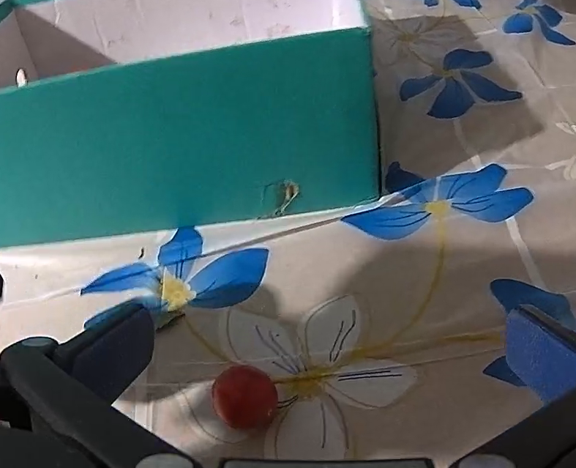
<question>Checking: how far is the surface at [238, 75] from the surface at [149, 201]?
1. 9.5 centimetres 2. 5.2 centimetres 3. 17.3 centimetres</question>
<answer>1</answer>
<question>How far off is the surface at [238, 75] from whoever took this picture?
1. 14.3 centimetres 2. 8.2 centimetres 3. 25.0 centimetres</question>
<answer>3</answer>
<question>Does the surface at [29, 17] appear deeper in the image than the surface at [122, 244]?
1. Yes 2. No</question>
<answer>1</answer>
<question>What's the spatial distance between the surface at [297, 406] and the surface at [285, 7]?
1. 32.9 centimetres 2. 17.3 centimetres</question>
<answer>1</answer>
